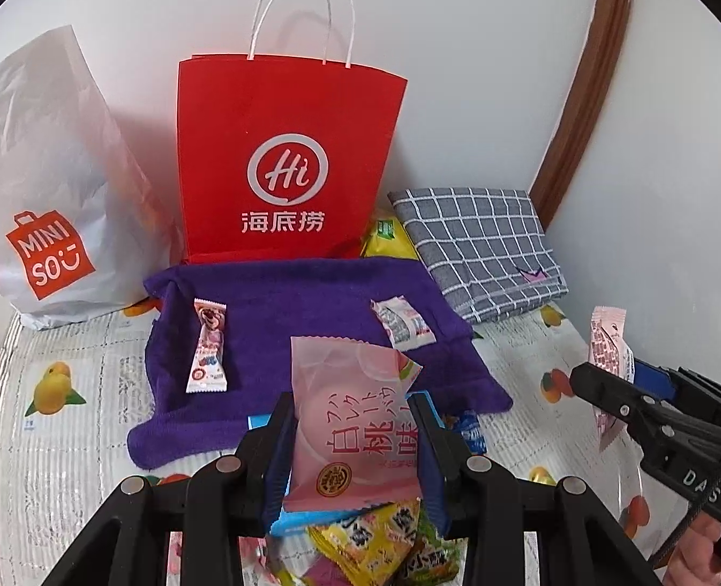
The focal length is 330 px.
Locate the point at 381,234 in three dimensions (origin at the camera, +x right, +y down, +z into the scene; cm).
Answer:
(2.9, -8.4, 46.4)

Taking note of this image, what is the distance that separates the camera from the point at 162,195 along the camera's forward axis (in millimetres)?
385

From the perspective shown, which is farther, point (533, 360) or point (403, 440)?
point (533, 360)

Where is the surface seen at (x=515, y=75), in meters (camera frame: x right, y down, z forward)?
(0.279, -0.398, 0.450)

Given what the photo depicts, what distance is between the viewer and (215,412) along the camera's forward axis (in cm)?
25.5

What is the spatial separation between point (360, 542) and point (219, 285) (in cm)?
31.0

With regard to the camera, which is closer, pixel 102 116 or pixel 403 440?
pixel 403 440

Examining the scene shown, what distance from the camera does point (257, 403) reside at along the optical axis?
283 mm

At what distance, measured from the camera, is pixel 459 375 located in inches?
13.66

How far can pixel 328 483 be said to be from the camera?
0.317 ft

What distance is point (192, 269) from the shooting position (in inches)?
13.73

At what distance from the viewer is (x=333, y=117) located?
0.965 ft

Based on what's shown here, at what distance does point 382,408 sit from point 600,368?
11.4cm

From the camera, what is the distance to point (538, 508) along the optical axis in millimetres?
59

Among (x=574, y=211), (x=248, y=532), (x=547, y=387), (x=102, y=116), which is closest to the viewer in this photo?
(x=248, y=532)

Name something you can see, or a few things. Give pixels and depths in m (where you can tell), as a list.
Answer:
- white plastic bag (37, 203)
- red paper bag (288, 160): 0.311 m
- purple towel (305, 310): 0.387 m
- yellow packet (388, 238): 0.465 m
- folded grey checked cloth (481, 252): 0.511 m
- pink peach packet (353, 428): 0.107 m

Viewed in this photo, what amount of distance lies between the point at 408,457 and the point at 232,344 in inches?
10.65

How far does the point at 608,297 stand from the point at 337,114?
632mm
